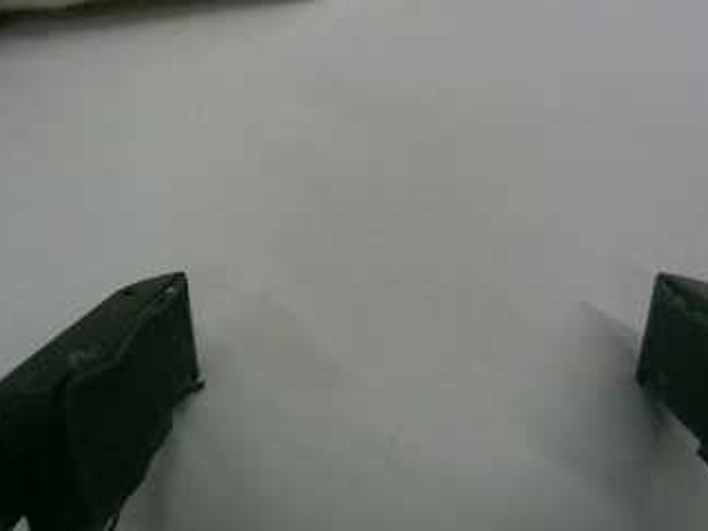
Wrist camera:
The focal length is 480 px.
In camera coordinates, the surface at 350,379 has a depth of 3.9 inches.
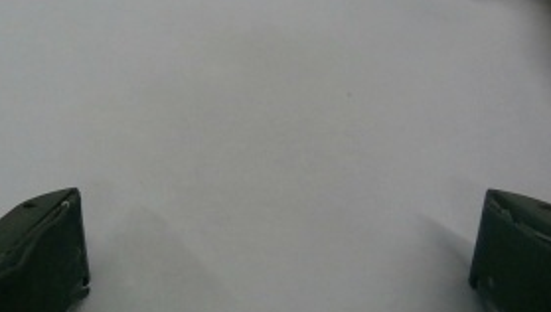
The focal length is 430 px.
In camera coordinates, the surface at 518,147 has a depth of 4.8 inches.
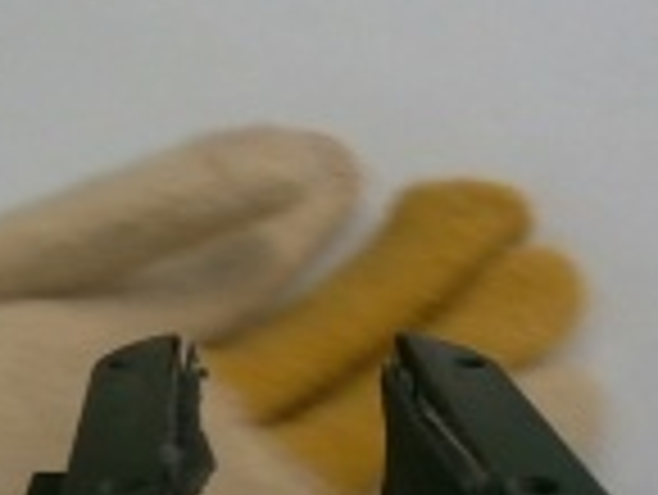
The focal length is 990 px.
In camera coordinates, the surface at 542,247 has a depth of 7.1 inches.
